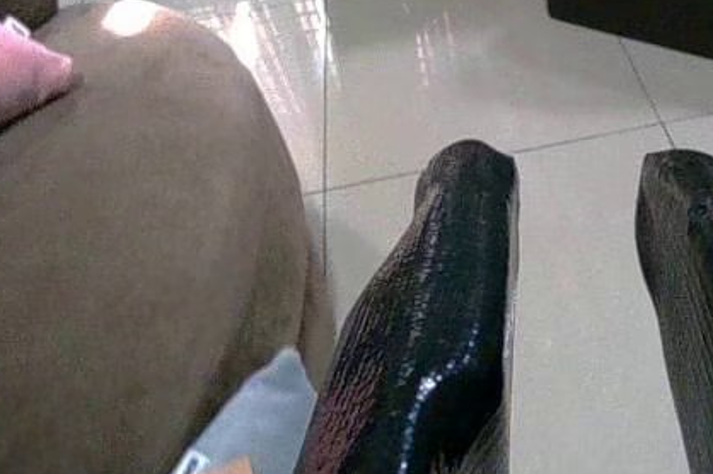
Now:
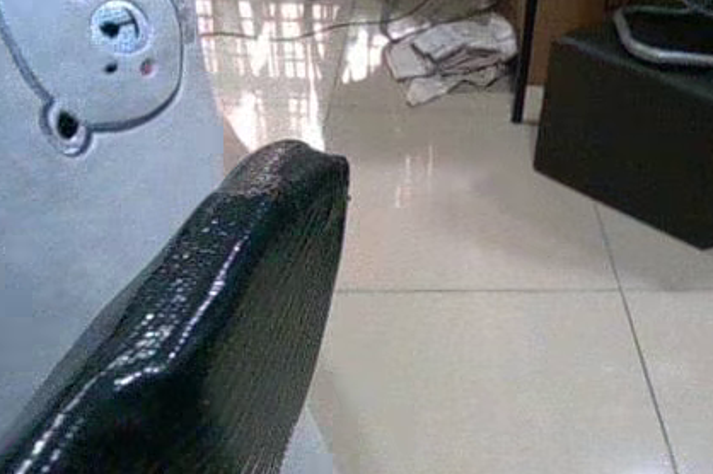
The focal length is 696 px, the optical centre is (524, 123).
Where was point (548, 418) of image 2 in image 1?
[610, 263]
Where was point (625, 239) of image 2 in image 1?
[658, 70]
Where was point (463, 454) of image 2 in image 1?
[531, 312]
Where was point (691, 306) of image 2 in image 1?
out of view
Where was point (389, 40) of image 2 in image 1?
out of view
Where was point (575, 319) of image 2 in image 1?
[621, 161]
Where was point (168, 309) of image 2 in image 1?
on the gripper
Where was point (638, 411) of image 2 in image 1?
hidden
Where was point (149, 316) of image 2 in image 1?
on the gripper
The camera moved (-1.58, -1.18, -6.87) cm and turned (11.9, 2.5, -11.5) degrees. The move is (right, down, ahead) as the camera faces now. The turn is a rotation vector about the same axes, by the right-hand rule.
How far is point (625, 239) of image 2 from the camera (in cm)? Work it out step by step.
In image 1: (658, 70)
Lens distortion: small
Without the rotation = (658, 70) rotated by (-11.9, -2.5, 11.5) degrees = (621, 239)
Shift in x = 621 − 625 = -4 px, too small to triangulate
Depth by eye ≈ 119.0 cm
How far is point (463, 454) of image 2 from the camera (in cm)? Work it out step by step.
In image 1: (531, 312)
Lens distortion: small
Without the rotation = (531, 312) rotated by (-11.9, -2.5, 11.5) degrees = (444, 473)
Shift in x = 444 − 463 = -19 px
Pixels from centre = 444 − 524 = -80 px
Depth = (focal length × move right − pixels from centre × move ahead) ÷ shift = (696 × (-1.58) − (-80) × (-6.87)) ÷ (-19) = (-1099.68 − 549.6) ÷ (-19) = -1649.28 ÷ (-19) = 86.8 cm
